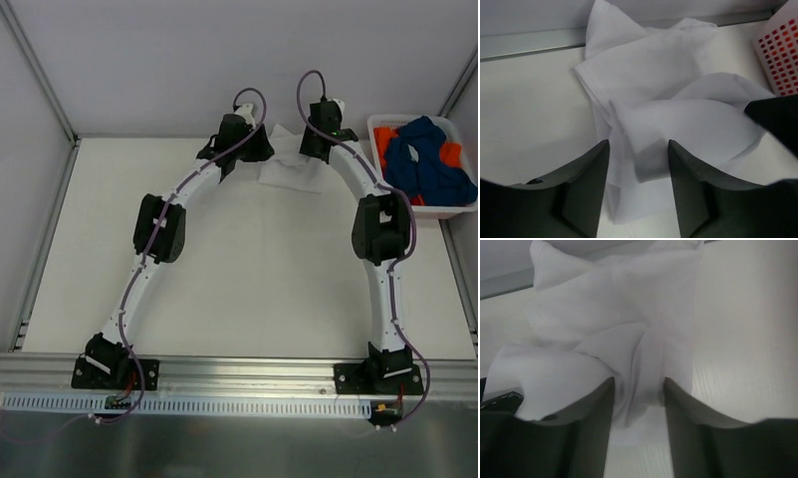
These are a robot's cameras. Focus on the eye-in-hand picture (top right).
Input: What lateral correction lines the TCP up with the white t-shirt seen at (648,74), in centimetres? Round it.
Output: 2 right
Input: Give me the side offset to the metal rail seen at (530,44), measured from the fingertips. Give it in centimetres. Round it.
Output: 10 left
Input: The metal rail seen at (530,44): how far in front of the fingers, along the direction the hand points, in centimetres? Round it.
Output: 11
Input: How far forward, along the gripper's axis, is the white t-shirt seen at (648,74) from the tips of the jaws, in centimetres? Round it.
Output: 11
